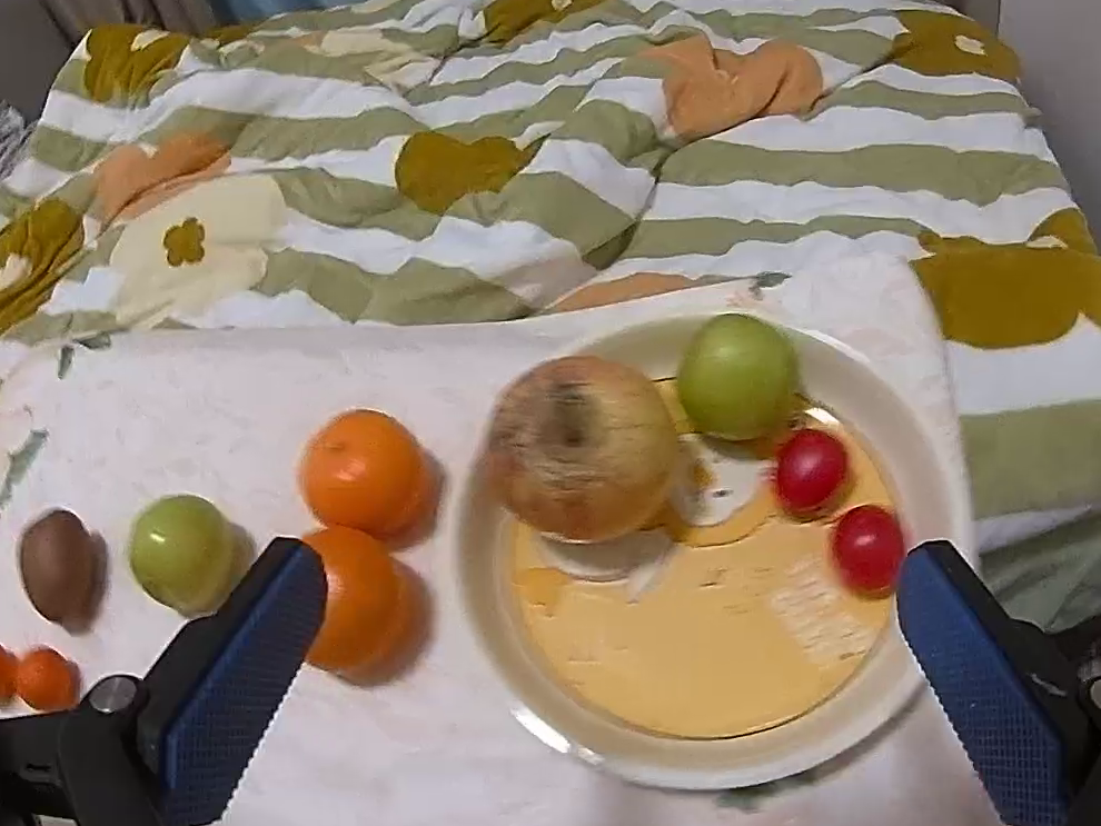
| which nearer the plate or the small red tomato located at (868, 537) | The small red tomato. |
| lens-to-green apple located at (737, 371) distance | 26.3 cm. |
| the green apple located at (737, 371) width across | 4.7 cm. |
